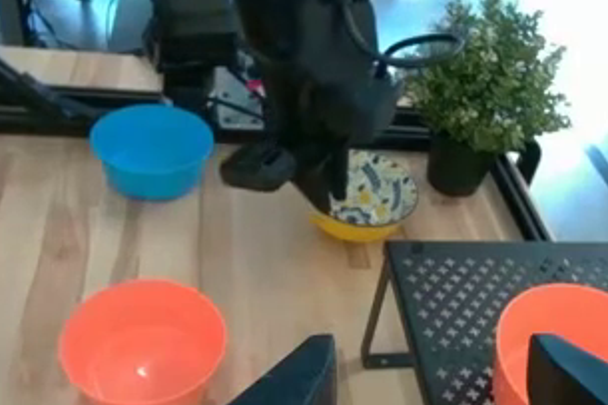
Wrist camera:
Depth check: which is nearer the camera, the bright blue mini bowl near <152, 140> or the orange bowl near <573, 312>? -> orange bowl
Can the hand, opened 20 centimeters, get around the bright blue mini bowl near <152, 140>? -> Yep
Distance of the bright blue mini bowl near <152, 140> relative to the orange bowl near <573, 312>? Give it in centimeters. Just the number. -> 49.5
